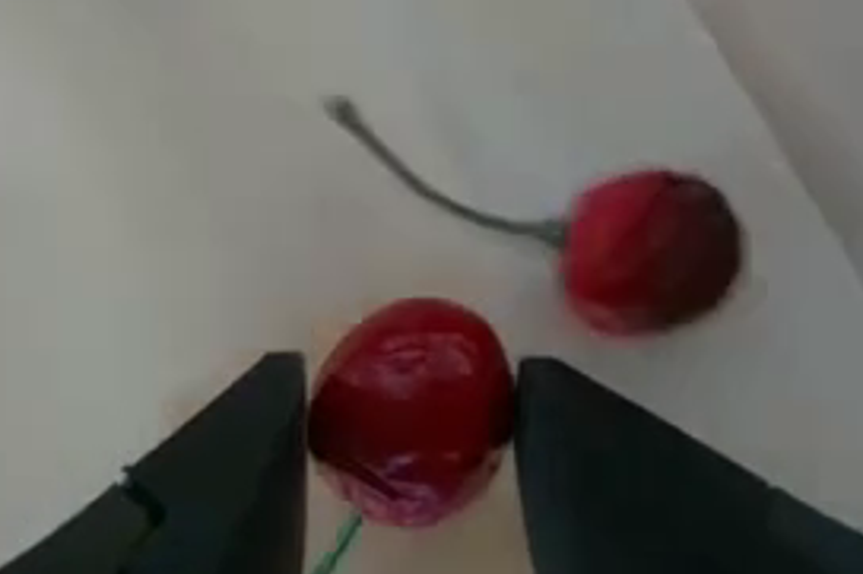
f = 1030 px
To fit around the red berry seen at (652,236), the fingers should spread 0.020 meters.
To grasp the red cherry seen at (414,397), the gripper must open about 0.023 meters.
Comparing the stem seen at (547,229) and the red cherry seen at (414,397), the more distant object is the stem.
